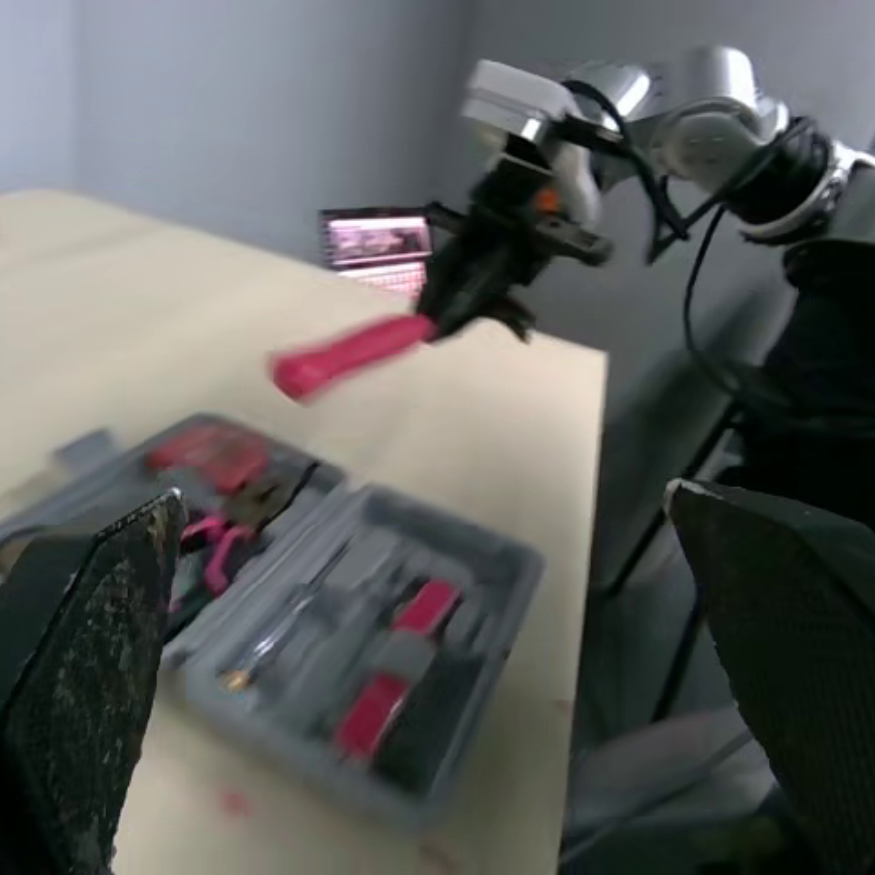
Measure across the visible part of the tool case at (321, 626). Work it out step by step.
Actual size ≈ 12.5 cm
Edges: (229, 588), (490, 698)
Apparent size = √((490 - 229)² + (698 - 588)²) = 283 px
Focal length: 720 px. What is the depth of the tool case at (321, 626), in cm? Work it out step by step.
Depth = focal length · actual size / apparent size = 720 · 12.5 / 283 = 31.8 cm
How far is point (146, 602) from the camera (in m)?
0.086
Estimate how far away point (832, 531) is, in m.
0.074
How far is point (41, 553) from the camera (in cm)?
7.2
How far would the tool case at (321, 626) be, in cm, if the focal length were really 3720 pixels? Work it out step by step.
Depth = focal length · actual size / apparent size = 3720 · 12.5 / 283 = 164.3 cm
